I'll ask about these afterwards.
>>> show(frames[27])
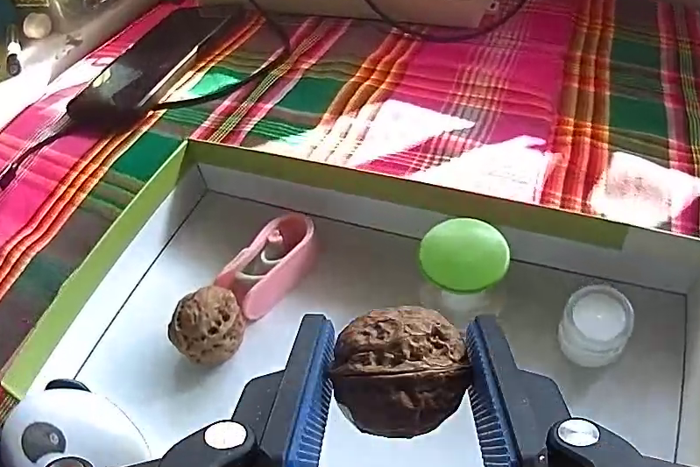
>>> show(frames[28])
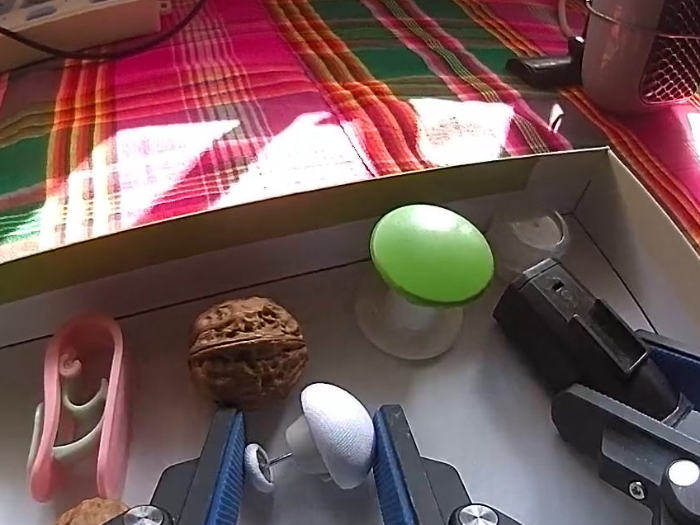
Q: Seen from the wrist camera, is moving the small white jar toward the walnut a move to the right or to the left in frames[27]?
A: Left.
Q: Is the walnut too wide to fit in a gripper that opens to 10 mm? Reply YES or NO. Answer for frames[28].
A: YES.
